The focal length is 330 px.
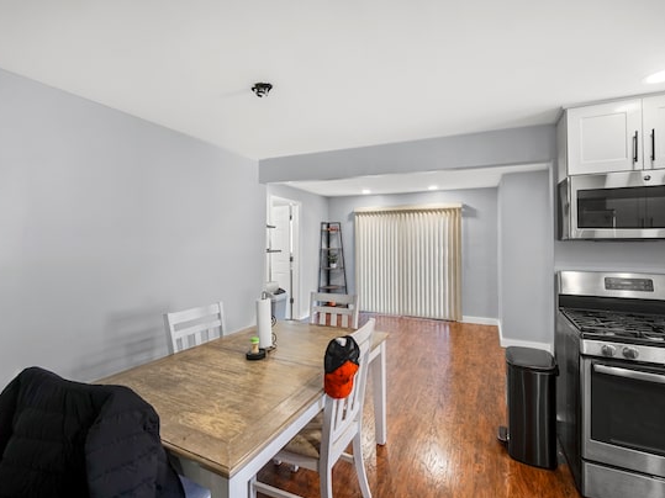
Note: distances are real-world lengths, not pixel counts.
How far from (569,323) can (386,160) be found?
6.42 ft

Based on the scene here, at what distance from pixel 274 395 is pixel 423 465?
50.4 inches

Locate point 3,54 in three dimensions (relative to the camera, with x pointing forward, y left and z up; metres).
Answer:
(1.76, 1.70, 1.00)

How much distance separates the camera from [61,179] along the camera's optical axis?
2143mm

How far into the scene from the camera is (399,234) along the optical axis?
19.8ft

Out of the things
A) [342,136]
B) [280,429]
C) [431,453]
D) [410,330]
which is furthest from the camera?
[410,330]

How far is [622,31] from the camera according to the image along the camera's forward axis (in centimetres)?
148

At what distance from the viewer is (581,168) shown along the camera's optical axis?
2.22 m

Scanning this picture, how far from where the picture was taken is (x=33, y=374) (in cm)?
102

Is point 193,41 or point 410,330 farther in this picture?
point 410,330

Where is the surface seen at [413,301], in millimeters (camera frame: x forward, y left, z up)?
(5940, -1464, -941)

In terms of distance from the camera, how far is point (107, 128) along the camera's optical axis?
7.86ft

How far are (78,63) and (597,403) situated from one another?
10.9 ft

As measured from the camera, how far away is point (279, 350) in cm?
196

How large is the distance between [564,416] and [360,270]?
14.4 ft

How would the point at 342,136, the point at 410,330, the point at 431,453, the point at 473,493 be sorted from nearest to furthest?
the point at 473,493 < the point at 431,453 < the point at 342,136 < the point at 410,330

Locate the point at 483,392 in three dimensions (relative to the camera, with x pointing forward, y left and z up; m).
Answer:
(3.05, -1.40, -1.33)

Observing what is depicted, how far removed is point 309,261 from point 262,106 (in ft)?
12.7

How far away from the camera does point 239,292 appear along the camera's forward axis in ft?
11.8

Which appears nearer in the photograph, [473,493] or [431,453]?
[473,493]

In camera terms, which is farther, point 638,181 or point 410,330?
point 410,330

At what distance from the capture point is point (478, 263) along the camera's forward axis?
5.49 meters

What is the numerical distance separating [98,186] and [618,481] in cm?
356
